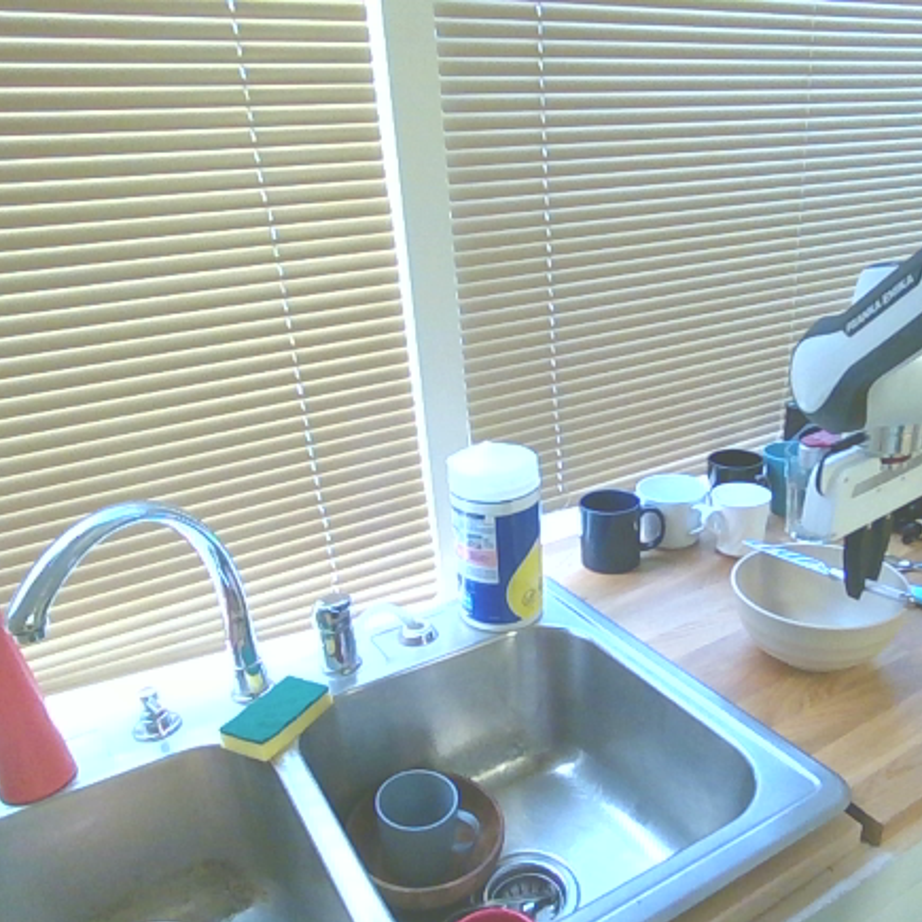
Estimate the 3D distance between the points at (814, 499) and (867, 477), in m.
0.064
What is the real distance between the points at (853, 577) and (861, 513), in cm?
9.4
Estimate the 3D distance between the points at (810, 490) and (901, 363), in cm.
21.1
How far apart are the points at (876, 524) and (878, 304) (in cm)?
33.8
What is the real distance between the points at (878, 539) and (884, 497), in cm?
5.8
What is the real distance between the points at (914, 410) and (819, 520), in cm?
15.3
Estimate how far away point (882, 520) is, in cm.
87.9
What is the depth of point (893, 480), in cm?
85.4
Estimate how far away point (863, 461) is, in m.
0.812
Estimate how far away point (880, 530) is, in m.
0.885
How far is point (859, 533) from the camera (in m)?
0.860
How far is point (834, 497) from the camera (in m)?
0.797
